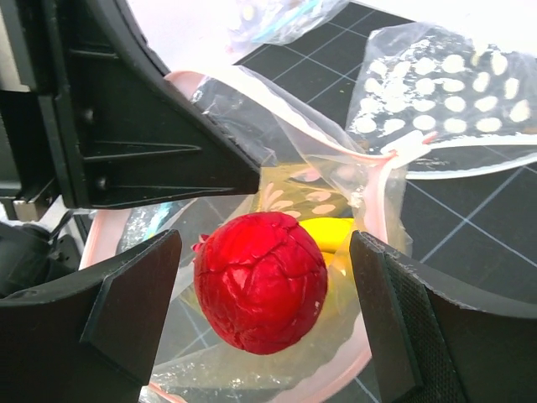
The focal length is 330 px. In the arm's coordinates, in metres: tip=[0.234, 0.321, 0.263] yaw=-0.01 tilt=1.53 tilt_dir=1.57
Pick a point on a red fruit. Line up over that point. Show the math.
Red fruit: at (262, 276)
Where the gripper would land: (263, 240)
Gap right in the picture: about 0.001 m
Gap up in the picture: about -0.019 m
Picture right, in the arm's axes = (cos(yaw), sin(yaw)) = (cos(-0.01), sin(-0.01)) = (1.000, -0.010)
Picture up, in the arm's axes = (-sin(yaw), cos(yaw)) = (0.010, 1.000)
Move = gap right * picture right + gap up * picture up = 0.001 * (1.000, -0.010) + (-0.019) * (0.010, 1.000) = (0.001, -0.019) m
New position = tip + move = (0.234, 0.321) + (0.001, -0.019) = (0.235, 0.302) m
Distance to move = sqrt(0.001^2 + (-0.019)^2) = 0.019 m
Already lined up (within 0.02 m)? 0.019 < 0.02, so yes
